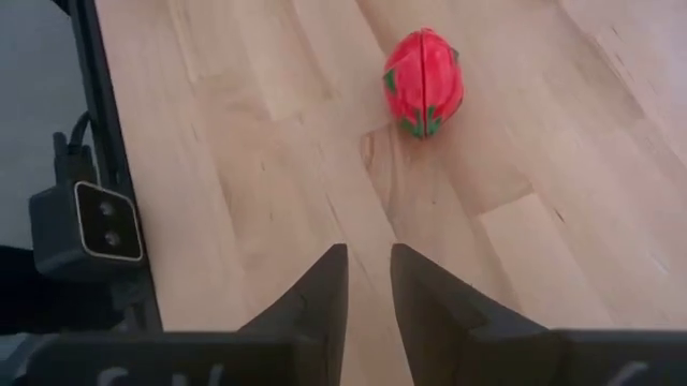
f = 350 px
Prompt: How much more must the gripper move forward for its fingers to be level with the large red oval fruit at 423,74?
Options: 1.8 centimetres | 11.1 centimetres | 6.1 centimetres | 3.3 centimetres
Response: 11.1 centimetres

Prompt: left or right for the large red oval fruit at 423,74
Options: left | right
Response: right

